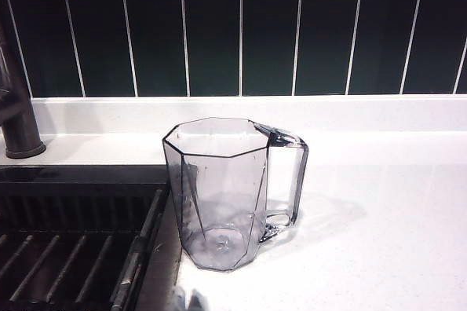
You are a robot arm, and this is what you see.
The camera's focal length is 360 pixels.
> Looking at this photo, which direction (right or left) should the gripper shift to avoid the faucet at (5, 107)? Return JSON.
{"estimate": "right"}
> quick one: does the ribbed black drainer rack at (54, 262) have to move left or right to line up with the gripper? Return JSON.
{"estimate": "right"}
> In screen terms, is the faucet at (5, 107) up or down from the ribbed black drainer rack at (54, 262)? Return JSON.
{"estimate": "up"}
